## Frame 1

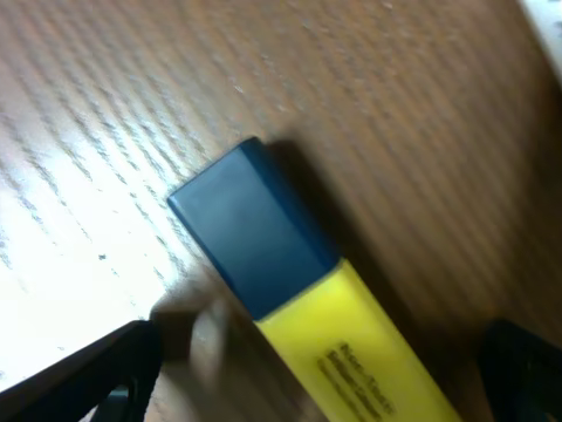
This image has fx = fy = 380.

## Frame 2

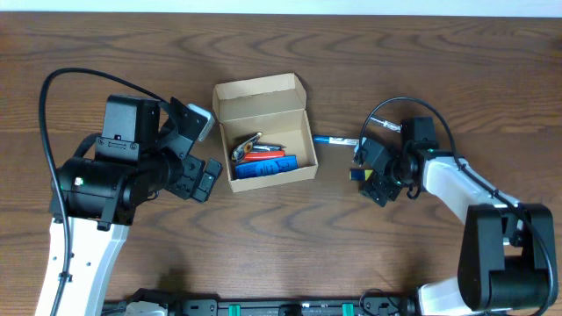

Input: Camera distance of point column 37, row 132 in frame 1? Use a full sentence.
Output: Point column 37, row 132 in frame 1 has a depth from the camera of 0.099 m.
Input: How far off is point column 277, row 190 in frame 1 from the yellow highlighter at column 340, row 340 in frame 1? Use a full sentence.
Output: The 3D distance between the yellow highlighter at column 340, row 340 in frame 1 and point column 277, row 190 in frame 1 comes to 0.034 m.
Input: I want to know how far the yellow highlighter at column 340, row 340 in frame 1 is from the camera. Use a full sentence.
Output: The range from the camera to the yellow highlighter at column 340, row 340 in frame 1 is 0.080 m.
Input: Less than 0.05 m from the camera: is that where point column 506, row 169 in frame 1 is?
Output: No.
